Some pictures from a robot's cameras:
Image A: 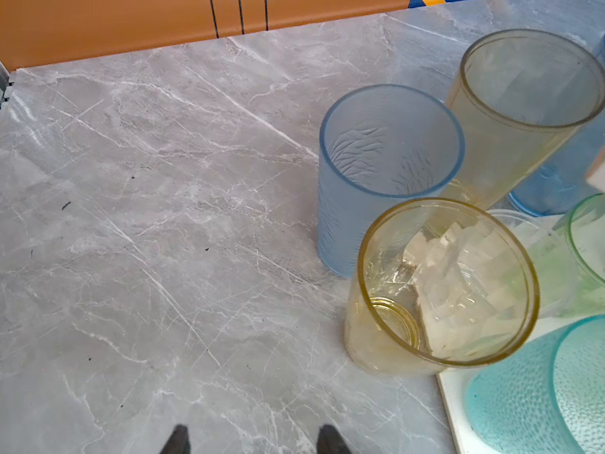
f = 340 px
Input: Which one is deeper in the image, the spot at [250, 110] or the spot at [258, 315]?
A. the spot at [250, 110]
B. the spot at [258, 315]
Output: A.
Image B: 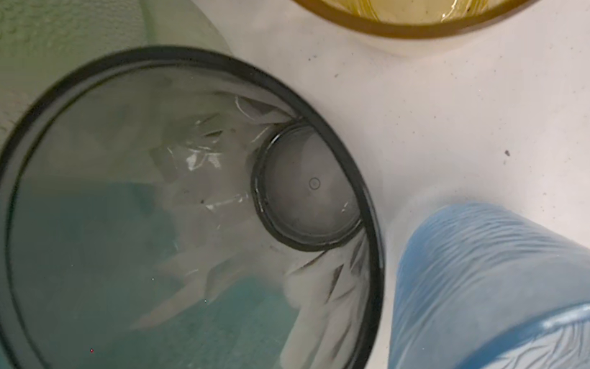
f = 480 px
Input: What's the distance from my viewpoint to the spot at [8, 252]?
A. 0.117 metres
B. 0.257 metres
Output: A.
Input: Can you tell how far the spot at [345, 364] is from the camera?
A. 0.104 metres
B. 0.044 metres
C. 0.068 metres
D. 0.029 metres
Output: A.
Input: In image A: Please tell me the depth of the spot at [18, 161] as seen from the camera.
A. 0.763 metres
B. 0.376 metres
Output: B.
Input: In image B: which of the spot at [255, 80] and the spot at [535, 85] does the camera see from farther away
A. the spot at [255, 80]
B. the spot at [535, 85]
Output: B.
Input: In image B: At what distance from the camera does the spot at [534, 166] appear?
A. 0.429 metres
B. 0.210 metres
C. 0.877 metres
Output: B.
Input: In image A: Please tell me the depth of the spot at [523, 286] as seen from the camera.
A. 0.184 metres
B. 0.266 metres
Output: A.
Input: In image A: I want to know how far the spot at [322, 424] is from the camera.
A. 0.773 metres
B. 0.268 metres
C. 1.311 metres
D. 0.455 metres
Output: B.
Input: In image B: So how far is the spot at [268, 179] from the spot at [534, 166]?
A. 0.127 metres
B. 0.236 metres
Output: A.
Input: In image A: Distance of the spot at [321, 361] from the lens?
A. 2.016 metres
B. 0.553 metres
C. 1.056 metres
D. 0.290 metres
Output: D.
